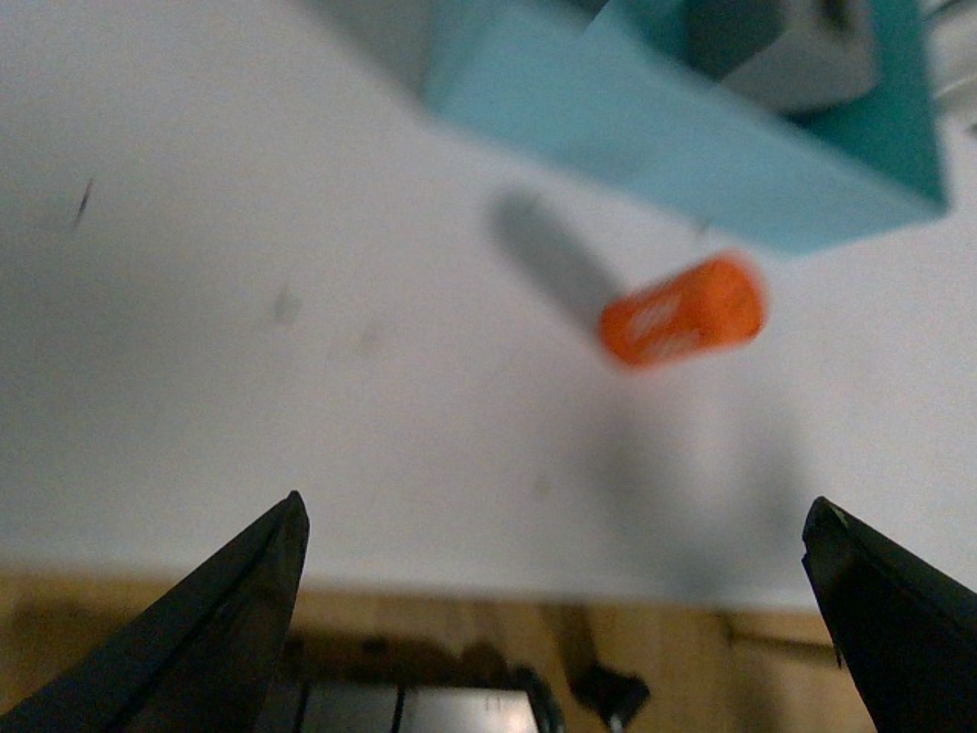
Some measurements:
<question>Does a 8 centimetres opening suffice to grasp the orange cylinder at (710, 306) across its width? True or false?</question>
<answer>true</answer>
